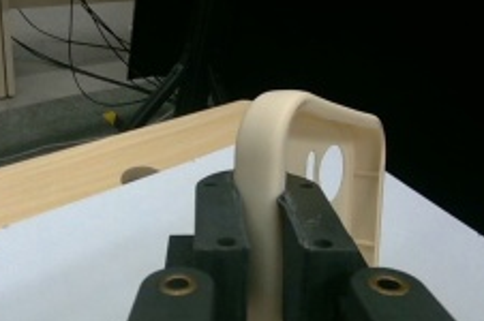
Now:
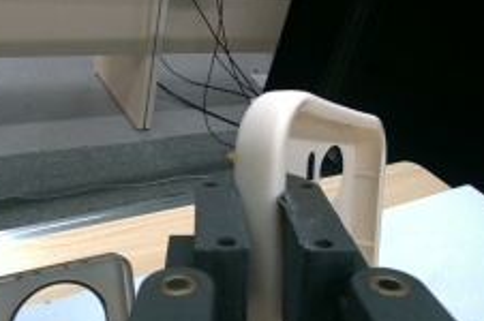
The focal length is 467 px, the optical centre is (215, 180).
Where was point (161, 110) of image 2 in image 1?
[27, 74]
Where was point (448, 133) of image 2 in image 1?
[315, 69]
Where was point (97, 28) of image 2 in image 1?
out of view
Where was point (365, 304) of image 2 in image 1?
on the gripper
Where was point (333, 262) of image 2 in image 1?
on the gripper
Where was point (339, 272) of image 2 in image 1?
on the gripper
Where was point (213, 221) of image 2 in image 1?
on the gripper
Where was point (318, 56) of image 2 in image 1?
out of view
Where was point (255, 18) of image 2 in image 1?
out of view
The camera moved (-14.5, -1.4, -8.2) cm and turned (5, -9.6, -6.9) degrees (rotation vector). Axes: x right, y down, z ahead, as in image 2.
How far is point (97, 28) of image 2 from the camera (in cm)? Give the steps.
Match in image 1: out of view, so can't triangulate
Depth ≈ 156.3 cm
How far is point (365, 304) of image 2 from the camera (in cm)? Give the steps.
Match in image 1: it moves with the camera, so can't triangulate
Depth ≈ 6.7 cm
